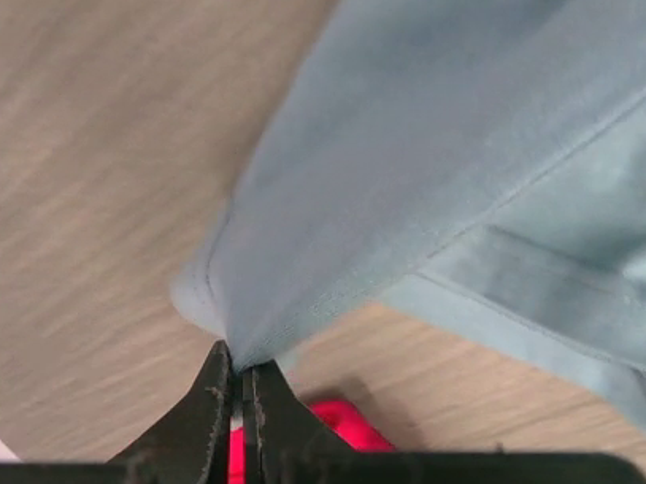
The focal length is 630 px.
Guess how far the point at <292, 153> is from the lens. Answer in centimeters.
~21.2 cm
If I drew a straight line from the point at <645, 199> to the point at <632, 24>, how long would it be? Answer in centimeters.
~5.2 cm
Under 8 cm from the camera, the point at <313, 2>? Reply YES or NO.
NO
